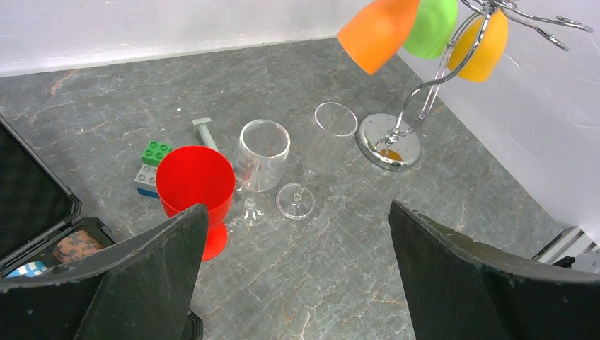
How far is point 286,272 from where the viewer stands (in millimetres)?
457

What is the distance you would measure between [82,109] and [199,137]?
200 millimetres

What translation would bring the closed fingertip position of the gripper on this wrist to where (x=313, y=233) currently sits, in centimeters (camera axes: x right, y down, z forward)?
(1.7, 8.4, 35.5)

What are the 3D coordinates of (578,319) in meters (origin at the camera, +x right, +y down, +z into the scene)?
(0.047, 0.025, 0.052)

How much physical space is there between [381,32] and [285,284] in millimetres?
376

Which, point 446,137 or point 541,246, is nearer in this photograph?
point 541,246

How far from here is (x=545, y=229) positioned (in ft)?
2.118

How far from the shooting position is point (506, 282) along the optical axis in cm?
6.4

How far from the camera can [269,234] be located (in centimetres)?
48.4

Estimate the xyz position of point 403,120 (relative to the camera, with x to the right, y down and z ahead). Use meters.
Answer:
(0.235, -0.121, 0.726)

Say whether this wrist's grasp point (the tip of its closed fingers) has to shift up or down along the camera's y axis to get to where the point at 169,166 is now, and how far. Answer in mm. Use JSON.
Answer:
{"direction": "up", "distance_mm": 24}

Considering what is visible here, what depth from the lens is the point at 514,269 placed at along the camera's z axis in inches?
2.74

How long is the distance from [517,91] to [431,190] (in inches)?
12.88

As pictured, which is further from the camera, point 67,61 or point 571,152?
point 571,152

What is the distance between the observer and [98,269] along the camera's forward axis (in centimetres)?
7.2

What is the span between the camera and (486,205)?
640mm

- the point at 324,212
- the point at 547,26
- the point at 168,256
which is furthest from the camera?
the point at 547,26

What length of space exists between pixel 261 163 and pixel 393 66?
640mm

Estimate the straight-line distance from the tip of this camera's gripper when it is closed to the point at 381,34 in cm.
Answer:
34.1

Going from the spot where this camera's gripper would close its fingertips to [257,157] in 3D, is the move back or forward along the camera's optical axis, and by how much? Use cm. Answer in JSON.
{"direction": "forward", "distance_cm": 19.3}

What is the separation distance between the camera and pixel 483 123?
76.8 cm

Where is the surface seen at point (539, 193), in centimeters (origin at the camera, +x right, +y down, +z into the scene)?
(53.7, 5.0, 69.3)

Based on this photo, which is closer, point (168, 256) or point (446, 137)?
point (168, 256)

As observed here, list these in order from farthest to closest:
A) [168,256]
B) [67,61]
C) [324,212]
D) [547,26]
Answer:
1. [547,26]
2. [67,61]
3. [324,212]
4. [168,256]

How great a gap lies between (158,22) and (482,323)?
71.3 centimetres

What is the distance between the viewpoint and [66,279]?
6.2 centimetres

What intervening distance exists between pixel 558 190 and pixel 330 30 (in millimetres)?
685
